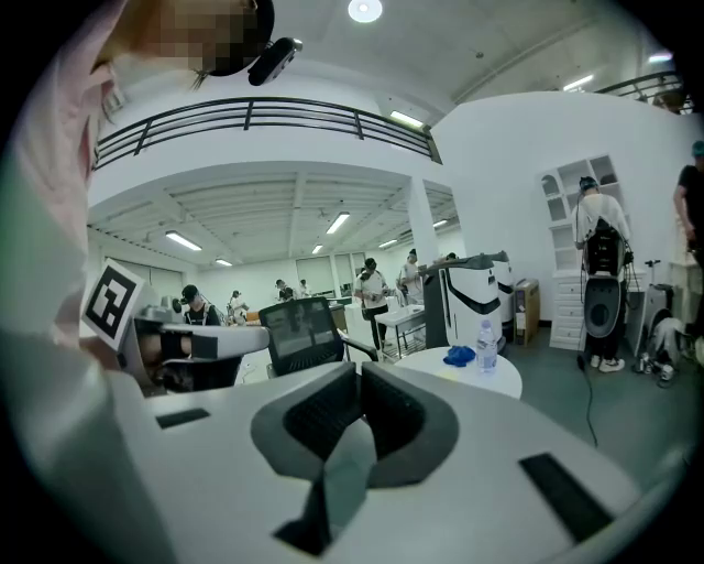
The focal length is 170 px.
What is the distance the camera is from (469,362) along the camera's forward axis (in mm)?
534

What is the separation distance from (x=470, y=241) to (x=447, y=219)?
277.3 centimetres

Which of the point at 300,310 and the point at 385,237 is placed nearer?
the point at 300,310

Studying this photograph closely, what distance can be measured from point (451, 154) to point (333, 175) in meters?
2.06

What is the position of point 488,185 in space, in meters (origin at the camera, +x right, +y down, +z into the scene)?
(1.861, -1.356, 1.827)

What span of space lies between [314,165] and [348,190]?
1.17 meters

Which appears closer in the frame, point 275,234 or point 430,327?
point 430,327

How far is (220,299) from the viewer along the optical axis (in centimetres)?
420.7

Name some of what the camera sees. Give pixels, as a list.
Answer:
- water bottle (486, 344)

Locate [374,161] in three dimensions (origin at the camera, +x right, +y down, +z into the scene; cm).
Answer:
(18.7, -148.4, 181.0)

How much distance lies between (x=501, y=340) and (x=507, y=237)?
4.680ft

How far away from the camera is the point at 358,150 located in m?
1.72

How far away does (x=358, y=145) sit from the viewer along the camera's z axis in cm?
173.2

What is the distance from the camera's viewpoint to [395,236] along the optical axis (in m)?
5.08

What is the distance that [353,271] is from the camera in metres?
5.36

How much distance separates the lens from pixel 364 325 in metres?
4.03

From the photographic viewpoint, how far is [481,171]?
6.109 ft

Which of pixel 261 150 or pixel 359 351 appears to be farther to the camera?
pixel 359 351
